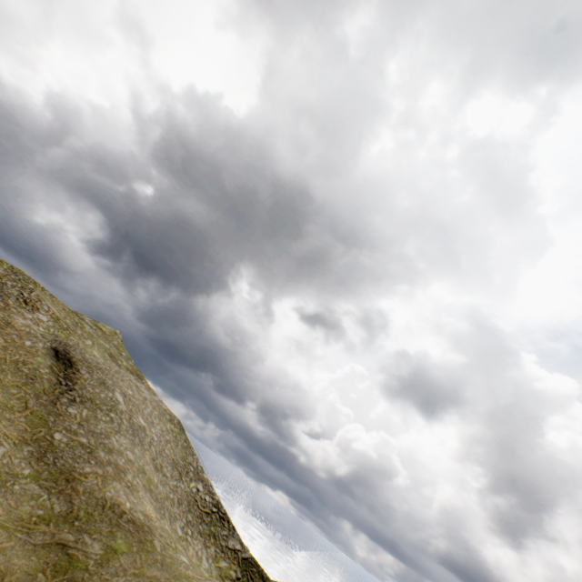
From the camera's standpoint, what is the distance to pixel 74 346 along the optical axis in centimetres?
3497

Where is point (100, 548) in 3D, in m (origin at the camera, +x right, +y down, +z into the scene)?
(-10.45, 14.14, 15.96)

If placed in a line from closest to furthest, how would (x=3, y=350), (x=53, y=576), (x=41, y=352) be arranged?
(x=53, y=576) < (x=3, y=350) < (x=41, y=352)

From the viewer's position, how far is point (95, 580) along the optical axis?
14.3m

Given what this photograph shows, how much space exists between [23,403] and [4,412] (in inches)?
88.0

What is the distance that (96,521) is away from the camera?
17.4 m

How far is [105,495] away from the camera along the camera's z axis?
1953 centimetres

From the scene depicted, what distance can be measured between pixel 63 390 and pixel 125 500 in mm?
11999

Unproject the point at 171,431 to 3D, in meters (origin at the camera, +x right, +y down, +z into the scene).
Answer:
(-18.16, 21.33, 44.19)

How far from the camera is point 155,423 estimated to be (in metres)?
39.4

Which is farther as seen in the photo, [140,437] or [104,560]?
[140,437]

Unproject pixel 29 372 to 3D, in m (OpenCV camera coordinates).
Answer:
(-22.62, 7.04, 25.17)

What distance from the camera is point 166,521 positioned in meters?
27.5

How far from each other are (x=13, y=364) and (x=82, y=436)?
352 inches

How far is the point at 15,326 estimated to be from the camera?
2919 cm

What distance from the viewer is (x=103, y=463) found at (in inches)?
881

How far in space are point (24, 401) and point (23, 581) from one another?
44.8 feet

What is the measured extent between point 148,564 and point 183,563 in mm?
3759

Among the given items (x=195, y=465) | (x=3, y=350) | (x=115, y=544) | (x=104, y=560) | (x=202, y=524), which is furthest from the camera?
(x=195, y=465)

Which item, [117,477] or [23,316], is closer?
[117,477]

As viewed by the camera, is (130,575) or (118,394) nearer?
(130,575)

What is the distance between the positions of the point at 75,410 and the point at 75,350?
38.8ft

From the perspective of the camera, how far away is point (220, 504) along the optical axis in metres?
39.7
